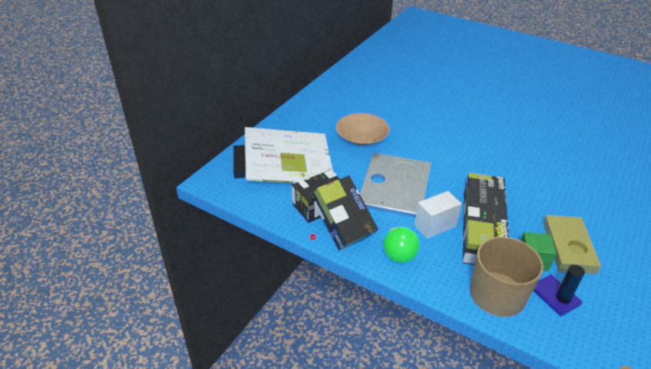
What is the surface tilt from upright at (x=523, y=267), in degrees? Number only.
3
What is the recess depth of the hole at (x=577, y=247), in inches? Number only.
0.4
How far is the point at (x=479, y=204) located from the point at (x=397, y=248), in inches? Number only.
7.0
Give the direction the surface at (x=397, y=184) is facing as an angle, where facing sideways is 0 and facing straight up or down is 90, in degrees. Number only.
90
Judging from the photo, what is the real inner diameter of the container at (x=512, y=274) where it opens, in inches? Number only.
3.4
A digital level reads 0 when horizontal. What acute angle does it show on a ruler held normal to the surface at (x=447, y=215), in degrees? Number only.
0
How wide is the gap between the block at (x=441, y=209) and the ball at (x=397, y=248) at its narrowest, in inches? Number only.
1.5
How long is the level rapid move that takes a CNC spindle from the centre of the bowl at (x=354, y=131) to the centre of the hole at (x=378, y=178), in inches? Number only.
5.5
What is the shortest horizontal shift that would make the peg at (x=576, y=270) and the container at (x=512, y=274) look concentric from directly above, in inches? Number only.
3.7
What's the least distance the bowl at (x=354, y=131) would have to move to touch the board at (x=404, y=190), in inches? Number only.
0.7
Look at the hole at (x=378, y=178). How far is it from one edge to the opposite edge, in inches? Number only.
1.1
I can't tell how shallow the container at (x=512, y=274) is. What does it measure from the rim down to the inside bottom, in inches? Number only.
2.9
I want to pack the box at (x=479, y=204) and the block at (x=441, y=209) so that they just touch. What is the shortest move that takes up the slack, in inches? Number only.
0.5
